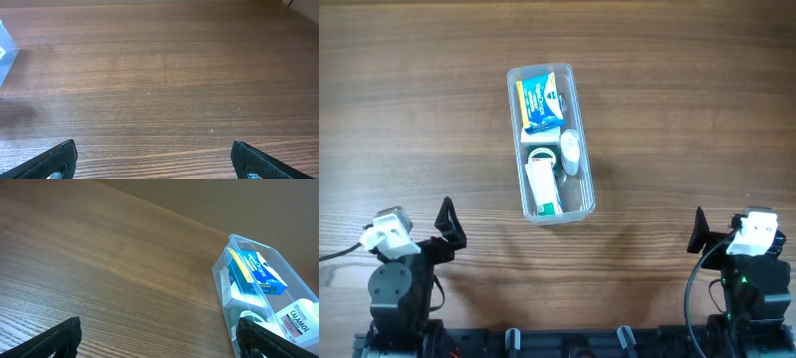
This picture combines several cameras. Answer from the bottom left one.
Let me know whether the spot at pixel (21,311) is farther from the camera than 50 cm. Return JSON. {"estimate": false}
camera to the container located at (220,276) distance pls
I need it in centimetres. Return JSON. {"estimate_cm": 36.3}
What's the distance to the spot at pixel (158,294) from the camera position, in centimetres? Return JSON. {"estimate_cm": 29.7}
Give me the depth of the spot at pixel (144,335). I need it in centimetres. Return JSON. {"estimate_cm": 23.8}
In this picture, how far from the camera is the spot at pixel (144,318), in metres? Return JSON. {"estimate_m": 0.257}
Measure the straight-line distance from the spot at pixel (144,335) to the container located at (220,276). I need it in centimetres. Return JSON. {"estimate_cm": 21.7}
